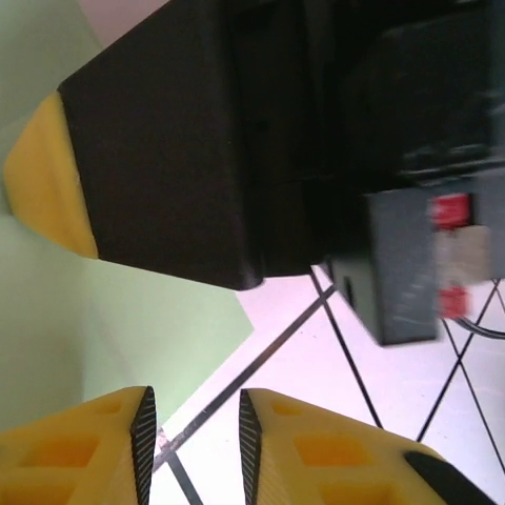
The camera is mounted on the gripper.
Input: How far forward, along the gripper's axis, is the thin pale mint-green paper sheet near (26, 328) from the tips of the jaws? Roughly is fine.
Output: 2 centimeters
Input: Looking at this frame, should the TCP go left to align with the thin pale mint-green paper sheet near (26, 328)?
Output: Yes
